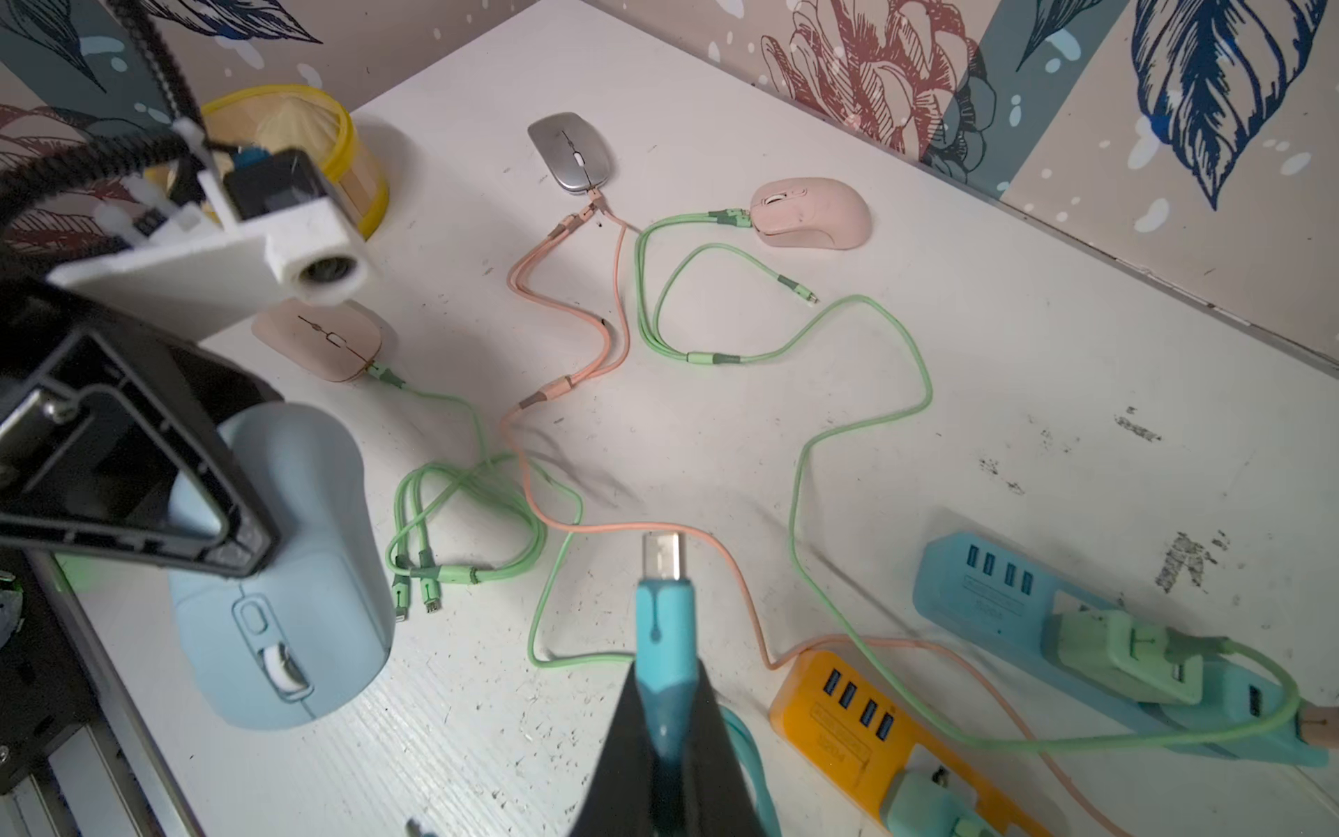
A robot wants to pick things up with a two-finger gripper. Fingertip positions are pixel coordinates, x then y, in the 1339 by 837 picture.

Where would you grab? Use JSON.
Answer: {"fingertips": [[536, 175], [615, 149]]}

